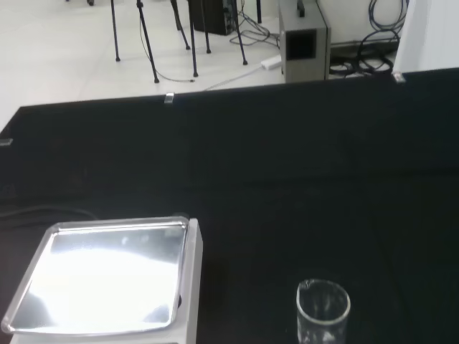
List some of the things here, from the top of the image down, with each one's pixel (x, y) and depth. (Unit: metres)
1. black computer case: [219, 20], 2.864 m
2. gray metal box: [305, 41], 1.999 m
3. white power strip: [270, 64], 2.476 m
4. coiled black cable: [343, 67], 2.363 m
5. silver weighing scale: [133, 281], 0.488 m
6. clear glass beaker: [323, 307], 0.470 m

